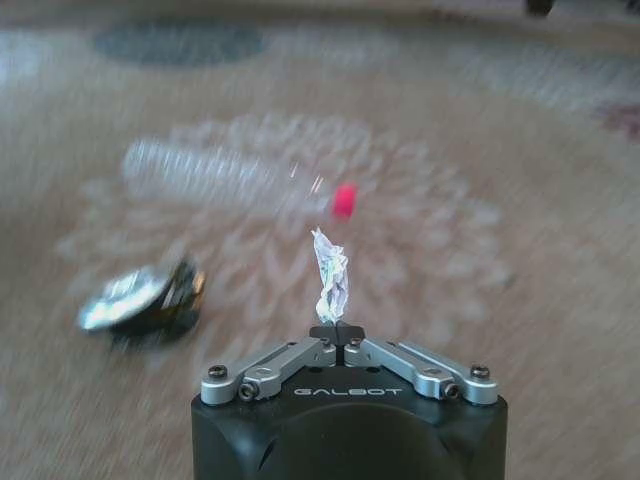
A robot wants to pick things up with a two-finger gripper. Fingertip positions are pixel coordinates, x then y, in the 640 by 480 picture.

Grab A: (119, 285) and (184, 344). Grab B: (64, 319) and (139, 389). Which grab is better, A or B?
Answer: A

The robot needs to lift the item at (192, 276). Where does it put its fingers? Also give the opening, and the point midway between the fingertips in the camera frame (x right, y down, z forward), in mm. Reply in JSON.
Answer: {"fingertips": [[136, 355], [199, 265]], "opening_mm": 90, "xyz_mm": [-108, 47, 294]}

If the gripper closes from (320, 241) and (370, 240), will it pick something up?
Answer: No

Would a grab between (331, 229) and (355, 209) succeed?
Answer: Yes

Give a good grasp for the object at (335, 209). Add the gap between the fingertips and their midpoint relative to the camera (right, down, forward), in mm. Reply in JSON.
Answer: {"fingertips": [[320, 215], [362, 221]], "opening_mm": 42, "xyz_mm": [26, -24, 394]}

